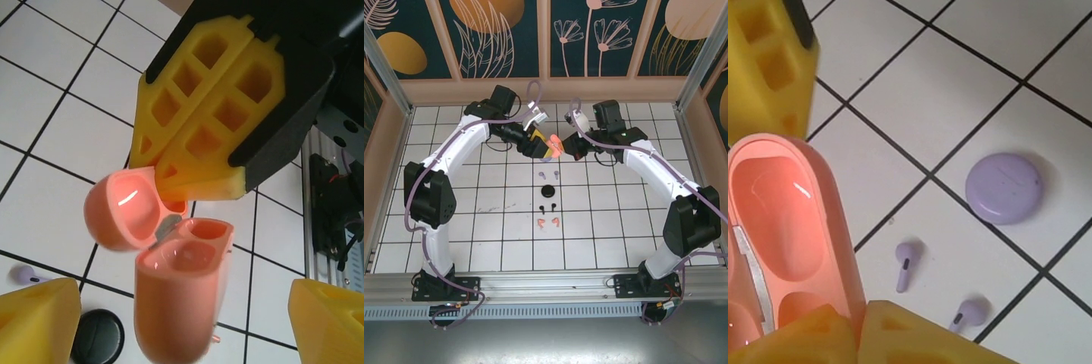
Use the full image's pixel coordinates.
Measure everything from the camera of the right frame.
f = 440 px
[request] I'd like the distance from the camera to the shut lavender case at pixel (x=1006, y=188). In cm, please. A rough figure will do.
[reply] About 30 cm
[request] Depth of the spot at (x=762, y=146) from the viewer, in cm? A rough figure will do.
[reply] About 8 cm
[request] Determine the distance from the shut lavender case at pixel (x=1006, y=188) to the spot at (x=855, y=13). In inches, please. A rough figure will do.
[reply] About 9 in
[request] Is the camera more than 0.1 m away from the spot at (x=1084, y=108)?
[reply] Yes
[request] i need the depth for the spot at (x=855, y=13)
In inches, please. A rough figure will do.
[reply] About 16 in
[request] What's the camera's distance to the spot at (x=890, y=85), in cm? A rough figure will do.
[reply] About 37 cm
